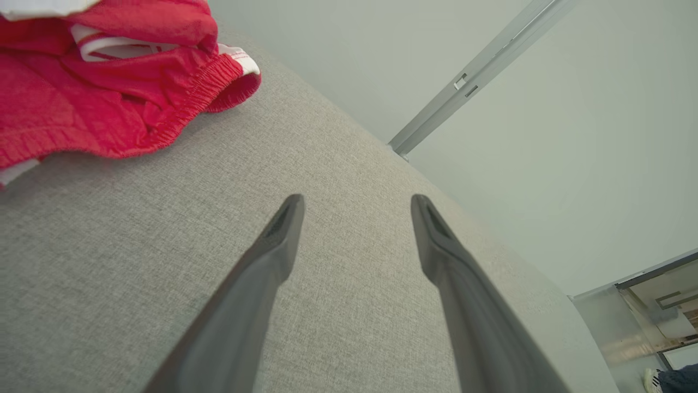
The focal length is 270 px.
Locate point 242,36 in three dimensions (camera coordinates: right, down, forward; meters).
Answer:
(-0.147, -0.211, 0.366)

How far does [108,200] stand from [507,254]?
542 millimetres

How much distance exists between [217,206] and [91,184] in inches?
2.65

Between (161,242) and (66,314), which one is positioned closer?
(66,314)

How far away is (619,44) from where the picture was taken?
1.768 feet

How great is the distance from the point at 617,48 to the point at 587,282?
2.864ft

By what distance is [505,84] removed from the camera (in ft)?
2.07

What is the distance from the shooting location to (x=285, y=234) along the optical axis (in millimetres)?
82

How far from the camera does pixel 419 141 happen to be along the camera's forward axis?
2.466ft

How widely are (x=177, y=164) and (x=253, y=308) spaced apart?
0.16 metres

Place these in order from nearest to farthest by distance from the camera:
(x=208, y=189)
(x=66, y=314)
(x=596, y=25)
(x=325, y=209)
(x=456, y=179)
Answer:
(x=66, y=314) → (x=208, y=189) → (x=325, y=209) → (x=596, y=25) → (x=456, y=179)

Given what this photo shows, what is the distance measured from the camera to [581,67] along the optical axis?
57.9cm

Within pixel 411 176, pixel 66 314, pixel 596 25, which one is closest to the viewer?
pixel 66 314

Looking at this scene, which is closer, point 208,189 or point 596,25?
point 208,189

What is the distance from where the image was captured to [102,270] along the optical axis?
0.413 feet

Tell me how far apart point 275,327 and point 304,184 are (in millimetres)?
120

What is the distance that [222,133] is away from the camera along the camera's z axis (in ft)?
0.72

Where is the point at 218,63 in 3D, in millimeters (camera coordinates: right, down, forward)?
(-90, -87, 182)

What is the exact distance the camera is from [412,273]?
259mm

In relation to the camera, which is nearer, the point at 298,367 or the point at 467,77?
the point at 298,367

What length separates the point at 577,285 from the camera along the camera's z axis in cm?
101.0

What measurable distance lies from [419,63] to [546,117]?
13.91 inches

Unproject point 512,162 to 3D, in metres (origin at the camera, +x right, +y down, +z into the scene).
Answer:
(0.462, -0.071, 0.744)
